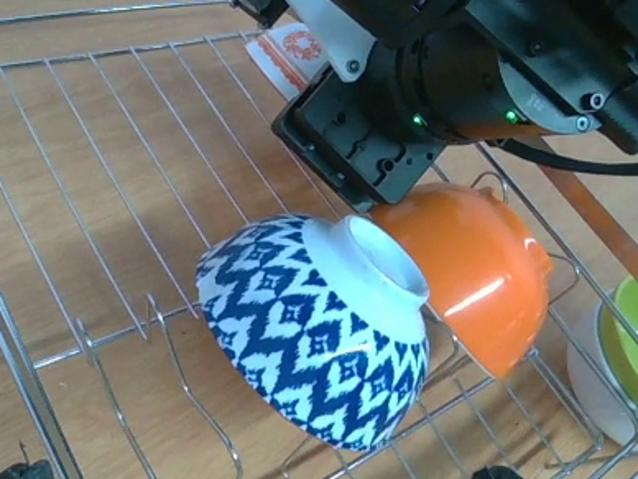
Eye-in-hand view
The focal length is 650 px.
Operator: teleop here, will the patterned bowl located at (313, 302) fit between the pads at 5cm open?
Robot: No
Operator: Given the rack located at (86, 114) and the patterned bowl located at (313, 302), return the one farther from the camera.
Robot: That would be the rack.
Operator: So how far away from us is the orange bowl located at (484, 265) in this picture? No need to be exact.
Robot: Maybe 31cm.
